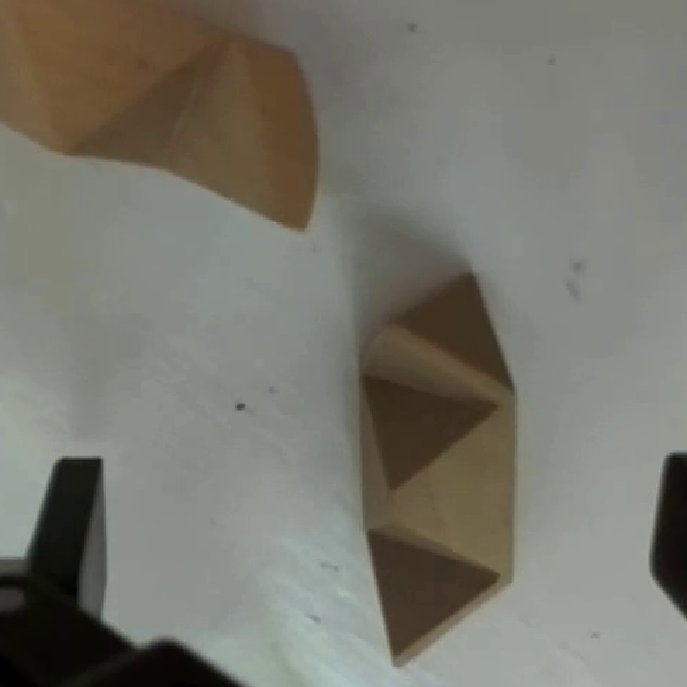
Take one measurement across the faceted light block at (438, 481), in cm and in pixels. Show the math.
Real span ≈ 5.6 cm
Edges: (435, 292), (442, 634)
Span in pixels = √((442 − 435)² + (634 − 292)²) = 342 px
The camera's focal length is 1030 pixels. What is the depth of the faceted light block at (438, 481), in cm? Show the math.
Distance = focal length × real span / span in pixels = 1030 × 5.6 / 342 = 16.9 cm
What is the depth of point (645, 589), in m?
0.196
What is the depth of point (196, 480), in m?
0.182
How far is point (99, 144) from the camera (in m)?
0.142
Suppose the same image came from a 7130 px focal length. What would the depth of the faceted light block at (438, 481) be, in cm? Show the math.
Distance = focal length × real span / span in pixels = 7130 × 5.6 / 342 = 116.7 cm
